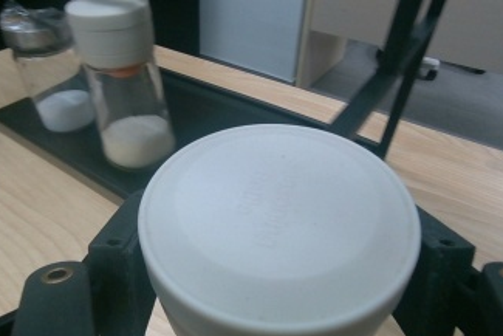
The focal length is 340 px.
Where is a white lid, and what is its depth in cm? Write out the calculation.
Position in the image: (112, 27)
Opposite edges: (73, 34), (152, 34)
Apparent size = 152 - 73 = 79 px
True size ≈ 5.4 cm
Distance from the camera = focal length · true size / apparent size = 340 · 5.4 / 79 = 23.2 cm
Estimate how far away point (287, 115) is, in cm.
39.1
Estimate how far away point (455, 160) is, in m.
0.361
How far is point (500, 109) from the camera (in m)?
1.724
